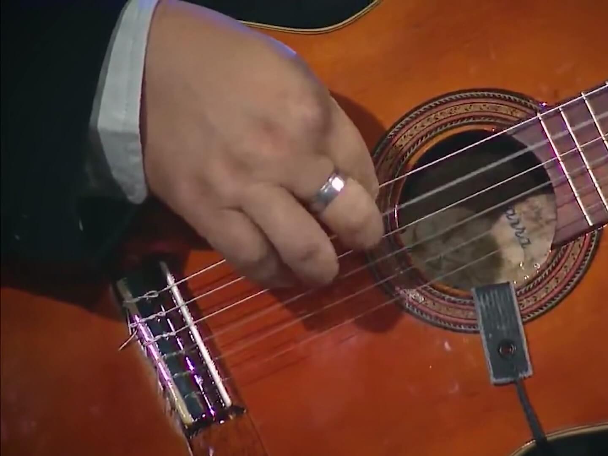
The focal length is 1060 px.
**Jaw opening for the sound hole near (x=481, y=217)? A rough figure will do. Write numbers in words.**
Eighty-seven millimetres.

**distance from camera to the paper label inside sound hole near (x=487, y=235)? A rough figure will do. Write numbers in words.**
Six hundred two millimetres.

**Using depth, how far is the sound hole near (x=481, y=217) from the guitar string near (x=354, y=294)? A rough figure will do. Write numbers in words.**
One hundred twelve millimetres.

**what is distance of the sound hole near (x=481, y=217) to the camera
A rough figure will do. Write numbers in words.**
Six hundred ten millimetres.

